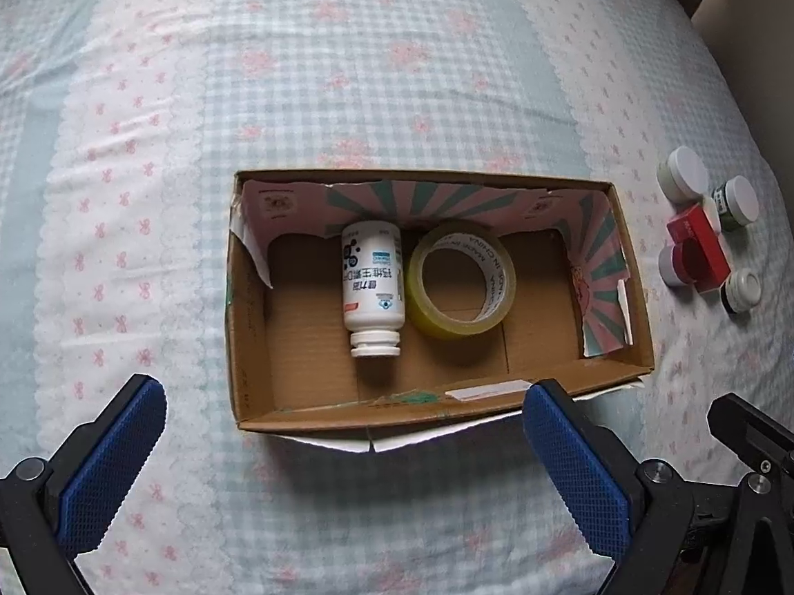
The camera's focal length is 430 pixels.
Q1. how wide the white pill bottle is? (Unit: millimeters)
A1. 47 millimeters

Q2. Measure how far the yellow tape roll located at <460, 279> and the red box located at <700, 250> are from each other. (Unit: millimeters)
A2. 323 millimeters

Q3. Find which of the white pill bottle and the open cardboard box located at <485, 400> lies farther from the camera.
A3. the white pill bottle

